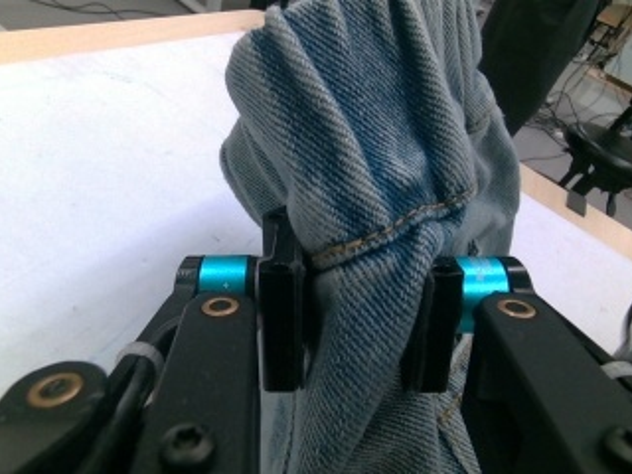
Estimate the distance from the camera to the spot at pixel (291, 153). approx. 0.085 meters
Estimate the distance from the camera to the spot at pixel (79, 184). approx. 0.220 meters
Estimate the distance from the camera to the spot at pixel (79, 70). approx. 0.296 meters
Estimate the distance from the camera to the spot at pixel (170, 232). approx. 0.220 meters
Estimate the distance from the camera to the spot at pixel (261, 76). approx. 0.084 meters
